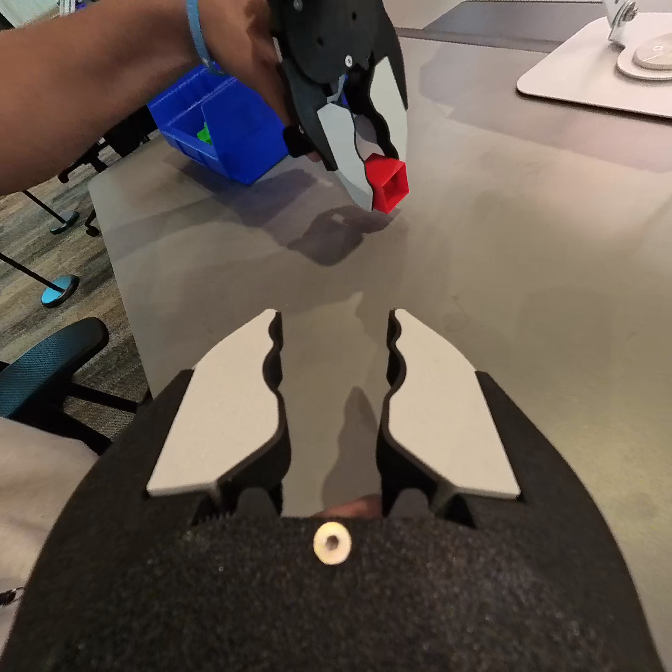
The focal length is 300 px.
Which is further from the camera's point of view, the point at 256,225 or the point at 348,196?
the point at 256,225

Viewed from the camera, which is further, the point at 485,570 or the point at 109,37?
the point at 109,37

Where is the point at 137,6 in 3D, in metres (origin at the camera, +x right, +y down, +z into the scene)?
(-0.146, -0.242, 0.222)

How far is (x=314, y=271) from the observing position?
291 millimetres

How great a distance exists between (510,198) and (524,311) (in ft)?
0.393

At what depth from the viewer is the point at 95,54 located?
0.757 feet

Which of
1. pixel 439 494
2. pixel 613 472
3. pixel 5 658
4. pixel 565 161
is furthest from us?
pixel 565 161

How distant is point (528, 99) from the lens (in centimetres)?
32.7

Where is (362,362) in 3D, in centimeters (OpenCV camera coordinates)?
(2.0, 2.0, 22.9)

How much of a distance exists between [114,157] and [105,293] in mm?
1757

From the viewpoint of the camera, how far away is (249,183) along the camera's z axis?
0.400m

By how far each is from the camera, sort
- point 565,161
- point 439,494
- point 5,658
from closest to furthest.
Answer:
point 5,658, point 439,494, point 565,161

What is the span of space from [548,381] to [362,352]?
0.122m

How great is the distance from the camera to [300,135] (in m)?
0.232

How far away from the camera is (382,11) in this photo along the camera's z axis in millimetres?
207

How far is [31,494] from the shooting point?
26.6cm

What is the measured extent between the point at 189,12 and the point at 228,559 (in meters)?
0.335

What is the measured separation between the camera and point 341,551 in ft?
0.165

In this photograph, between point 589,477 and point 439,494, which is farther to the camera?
point 589,477

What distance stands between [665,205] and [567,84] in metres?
0.193

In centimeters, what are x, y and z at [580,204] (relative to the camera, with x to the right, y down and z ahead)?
(19.7, -10.6, 24.3)

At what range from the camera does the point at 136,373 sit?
1.327 m

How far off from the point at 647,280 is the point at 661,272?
0.036 feet
